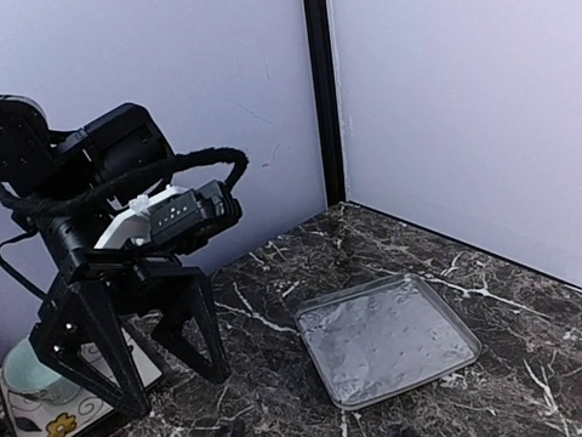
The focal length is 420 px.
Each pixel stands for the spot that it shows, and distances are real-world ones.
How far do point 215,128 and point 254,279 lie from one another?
0.819 feet

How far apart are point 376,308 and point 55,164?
1.366ft

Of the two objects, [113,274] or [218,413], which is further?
[218,413]

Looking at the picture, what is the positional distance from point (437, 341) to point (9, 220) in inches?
22.76

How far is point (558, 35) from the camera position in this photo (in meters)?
0.411

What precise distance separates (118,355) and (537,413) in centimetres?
39.6

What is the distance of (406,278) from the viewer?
57.2cm

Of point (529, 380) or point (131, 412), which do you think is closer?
point (131, 412)

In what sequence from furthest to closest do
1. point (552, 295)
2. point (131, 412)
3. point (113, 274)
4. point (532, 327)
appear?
point (552, 295), point (532, 327), point (113, 274), point (131, 412)

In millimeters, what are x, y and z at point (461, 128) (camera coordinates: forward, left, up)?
(584, -257, 139)

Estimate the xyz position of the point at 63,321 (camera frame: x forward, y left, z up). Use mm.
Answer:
(209, 131, -57)

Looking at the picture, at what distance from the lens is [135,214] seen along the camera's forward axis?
24.2 cm

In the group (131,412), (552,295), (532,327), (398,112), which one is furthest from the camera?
(398,112)

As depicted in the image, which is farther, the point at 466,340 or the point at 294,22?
the point at 294,22

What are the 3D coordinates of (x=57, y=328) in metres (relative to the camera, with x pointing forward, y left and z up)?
(0.210, 0.136, -0.062)

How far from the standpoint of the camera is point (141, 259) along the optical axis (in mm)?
269

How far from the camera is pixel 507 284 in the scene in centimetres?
52.7

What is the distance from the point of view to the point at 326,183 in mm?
851

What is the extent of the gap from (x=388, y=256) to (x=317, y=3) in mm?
462

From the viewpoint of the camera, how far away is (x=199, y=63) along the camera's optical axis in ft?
1.980

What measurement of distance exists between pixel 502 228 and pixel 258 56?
0.488 meters

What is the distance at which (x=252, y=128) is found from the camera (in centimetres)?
70.0

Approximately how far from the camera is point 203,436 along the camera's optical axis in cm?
39.0
